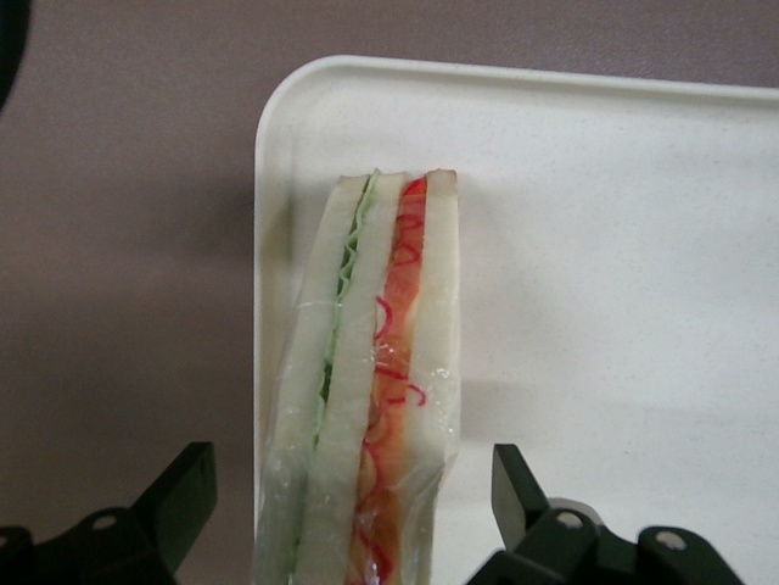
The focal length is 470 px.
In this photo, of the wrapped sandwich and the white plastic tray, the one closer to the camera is the wrapped sandwich.
